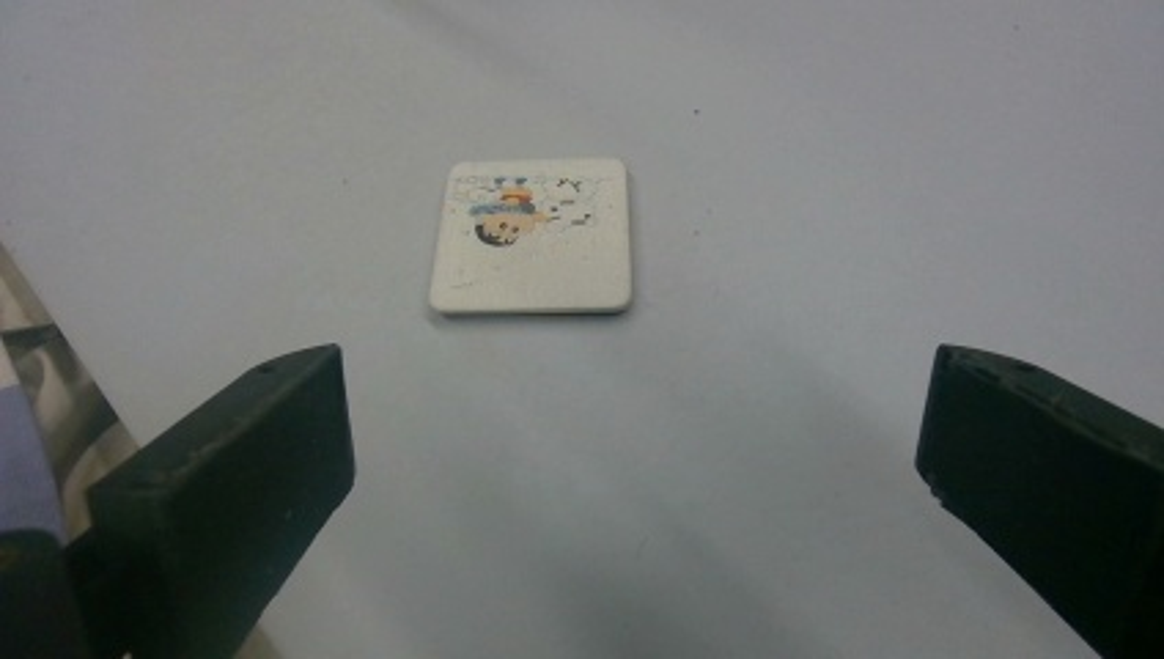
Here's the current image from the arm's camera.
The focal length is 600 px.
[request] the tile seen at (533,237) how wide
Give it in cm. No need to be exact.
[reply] 6
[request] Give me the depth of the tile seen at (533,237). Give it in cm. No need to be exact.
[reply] 18
